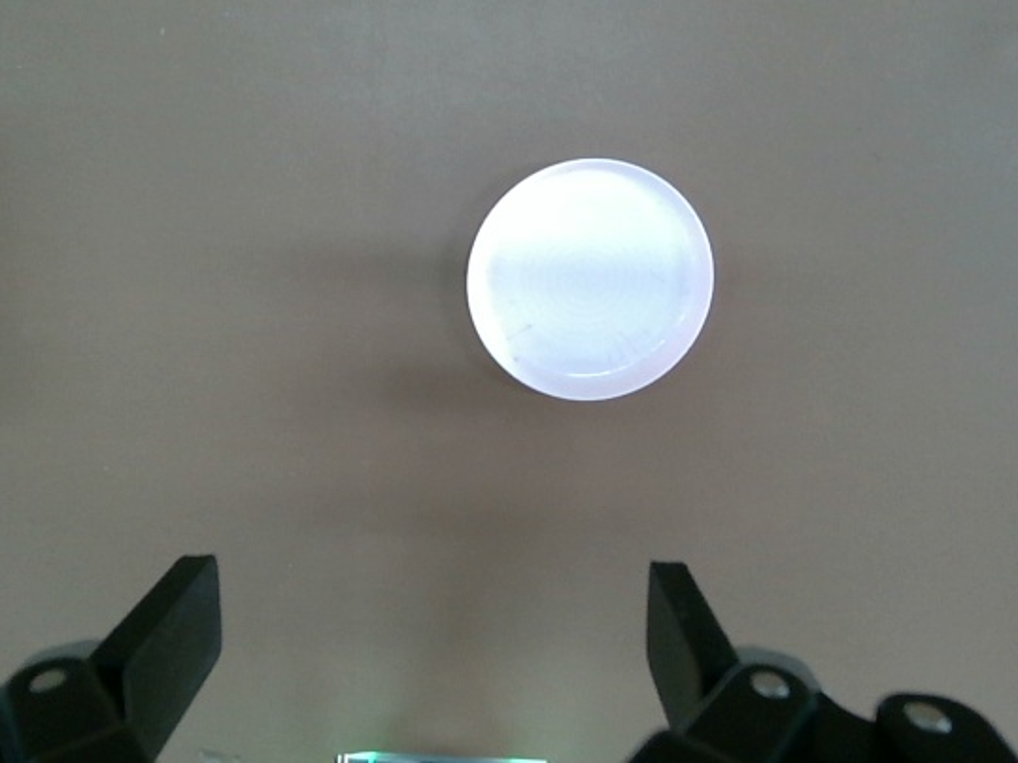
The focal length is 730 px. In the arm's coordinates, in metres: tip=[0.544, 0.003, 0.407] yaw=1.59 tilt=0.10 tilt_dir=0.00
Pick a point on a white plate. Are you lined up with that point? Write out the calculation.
White plate: pixel (590, 280)
Where the gripper would land: (469, 280)
Gap right in the image ~ 0.093 m
Gap up in the image ~ -0.003 m
Image right, in the arm's axes = (cos(yaw), sin(yaw)) = (cos(1.59), sin(1.59)) = (-0.019, 1.000)
Image up, in the arm's axes = (-sin(yaw), cos(yaw)) = (-1.000, -0.019)
Move = gap right * image right + gap up * image up = 0.093 * (-0.019, 1.000) + (-0.003) * (-1.000, -0.019) = (0.001, 0.093) m
New position = tip + move = (0.544, 0.003) + (0.001, 0.093) = (0.545, 0.096) m
Length of the move = sqrt(0.001**2 + 0.093**2) = 0.093 m
Lined up (within 0.02 m)? 0.093 >= 0.02, so no
